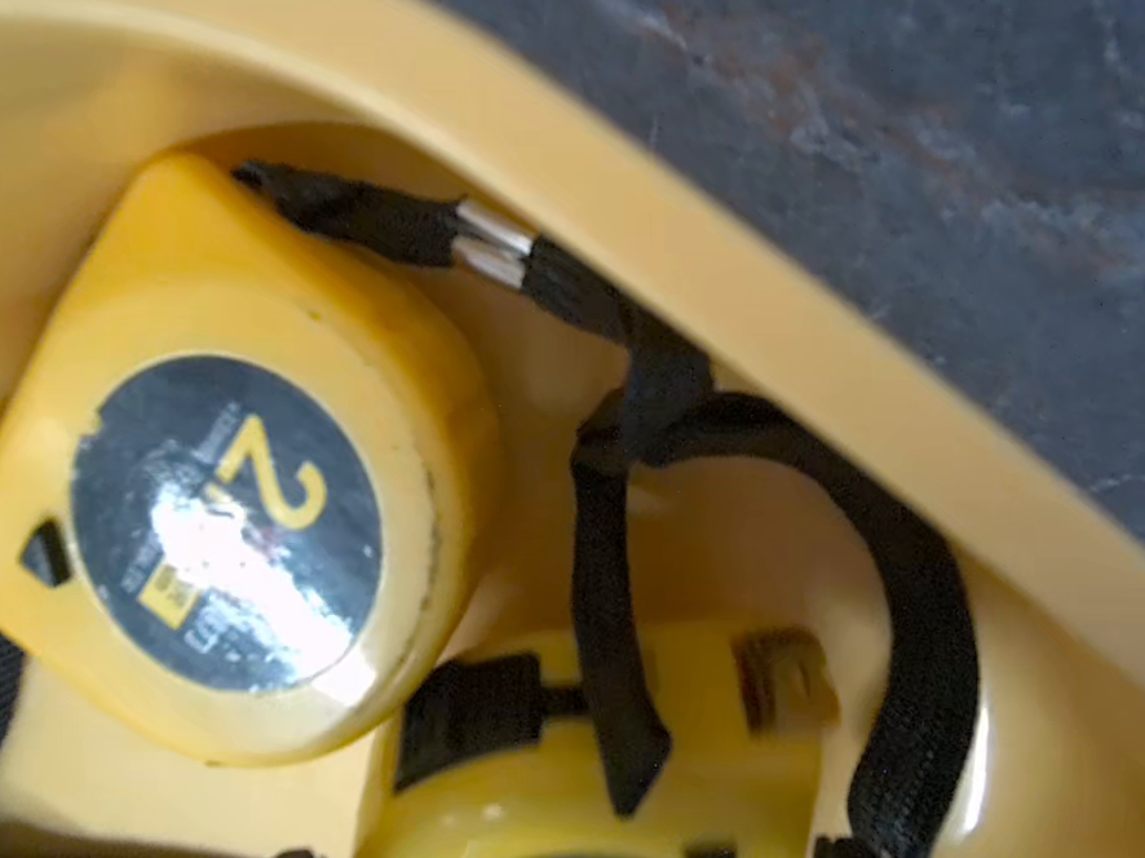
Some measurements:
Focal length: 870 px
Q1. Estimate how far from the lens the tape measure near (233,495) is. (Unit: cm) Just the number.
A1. 9.1

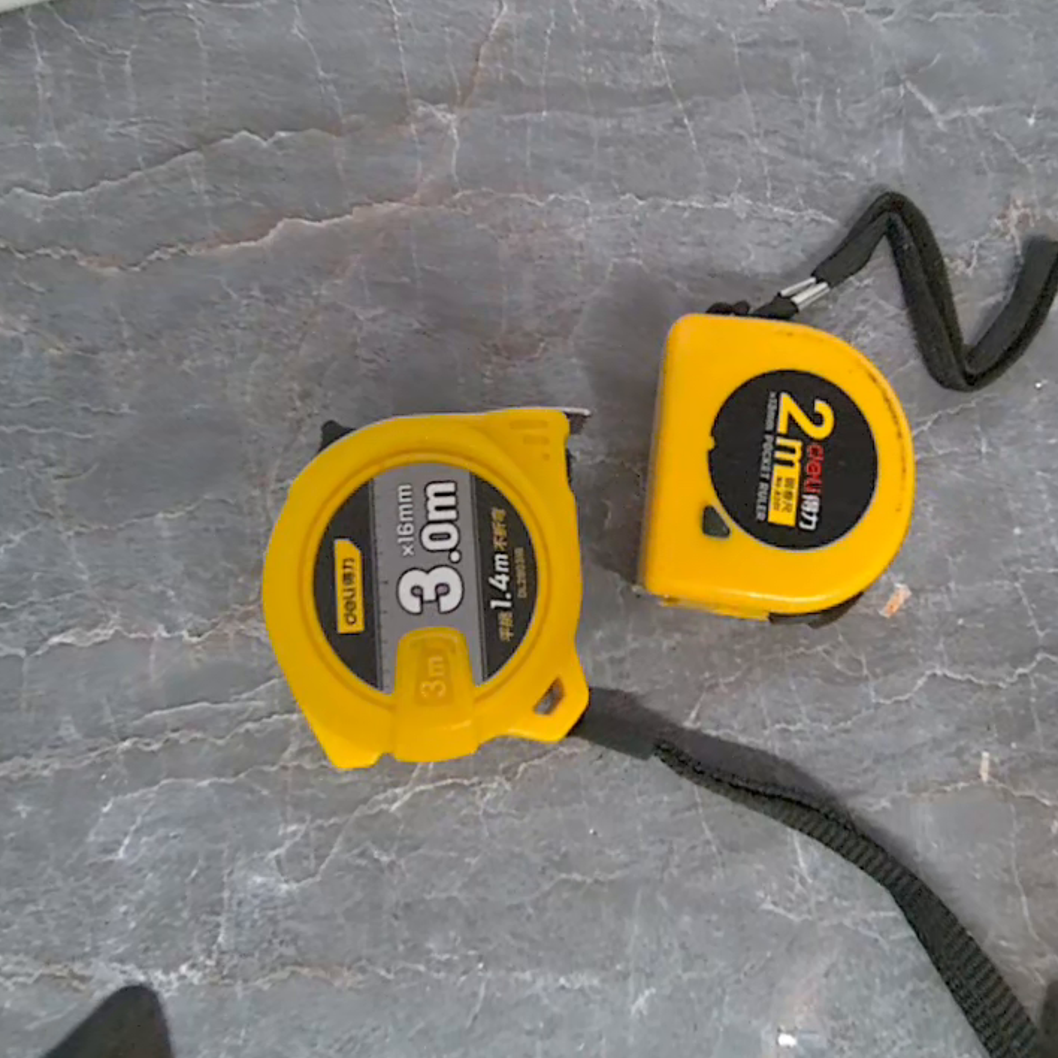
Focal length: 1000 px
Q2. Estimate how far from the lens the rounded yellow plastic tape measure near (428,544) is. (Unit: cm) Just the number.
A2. 18.2

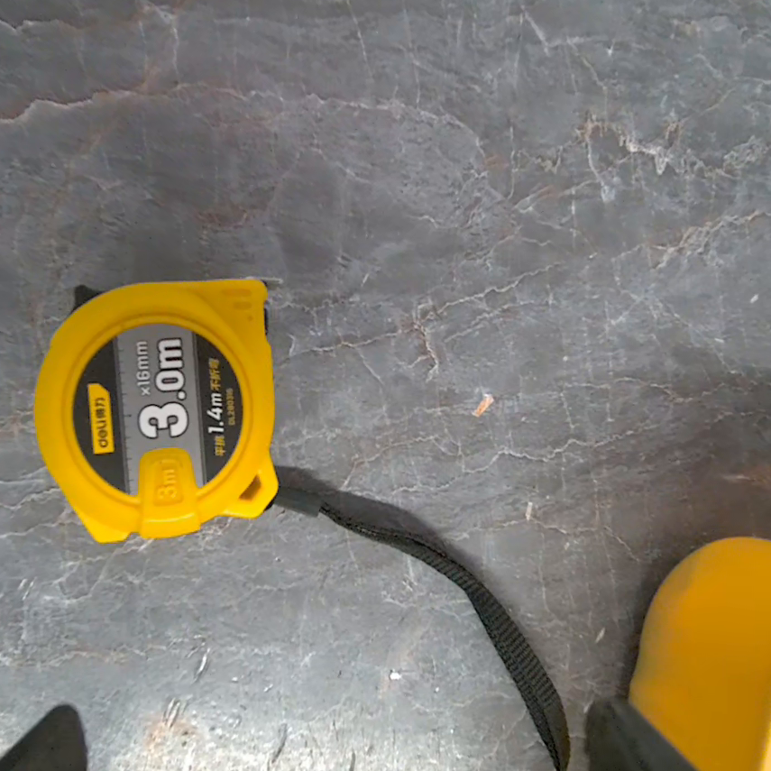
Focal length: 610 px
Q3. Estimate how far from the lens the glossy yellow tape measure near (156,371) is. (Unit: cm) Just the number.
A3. 14.7

